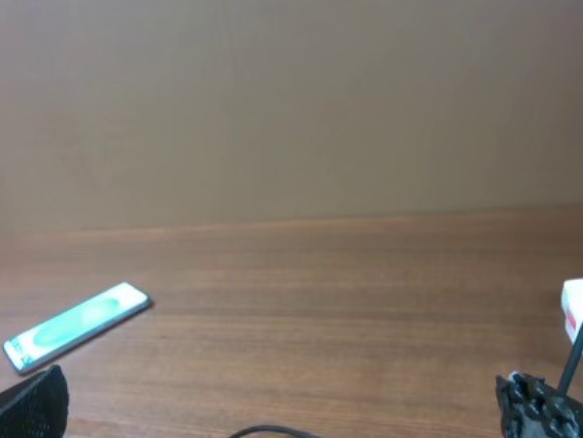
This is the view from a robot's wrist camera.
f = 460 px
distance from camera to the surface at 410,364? 360 mm
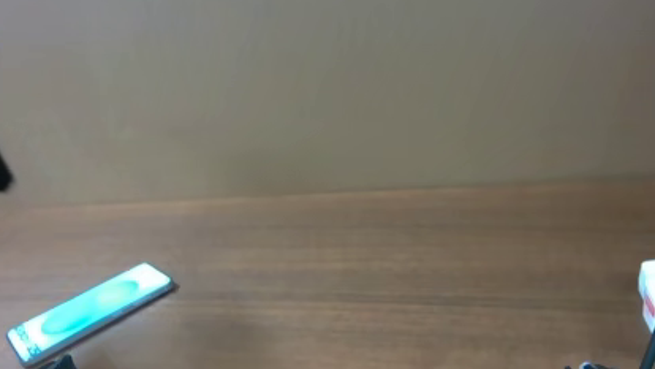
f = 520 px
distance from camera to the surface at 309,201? 642 mm
